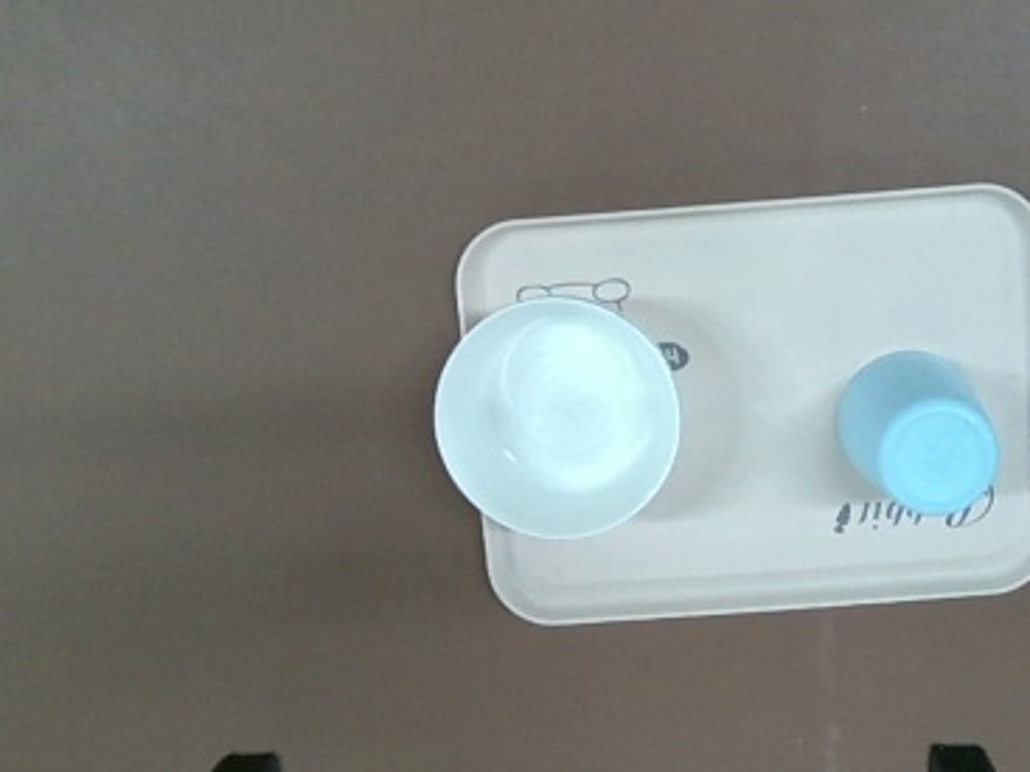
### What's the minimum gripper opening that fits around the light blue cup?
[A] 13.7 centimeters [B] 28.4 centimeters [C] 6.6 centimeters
[C]

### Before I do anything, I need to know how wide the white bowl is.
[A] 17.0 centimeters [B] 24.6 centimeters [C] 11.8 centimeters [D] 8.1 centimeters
[C]

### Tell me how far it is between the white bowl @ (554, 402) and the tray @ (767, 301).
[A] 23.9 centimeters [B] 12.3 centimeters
[B]

